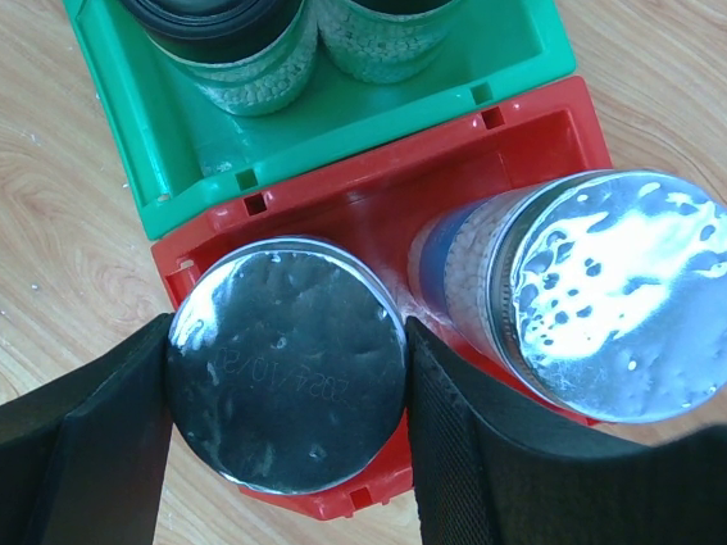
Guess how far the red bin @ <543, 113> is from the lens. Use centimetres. 19.7
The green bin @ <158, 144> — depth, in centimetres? 22.6
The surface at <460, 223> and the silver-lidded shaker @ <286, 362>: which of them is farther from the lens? surface at <460, 223>
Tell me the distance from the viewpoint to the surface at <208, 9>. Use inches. 6.3
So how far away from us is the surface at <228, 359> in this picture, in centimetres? 11.9
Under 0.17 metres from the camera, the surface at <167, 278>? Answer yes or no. no
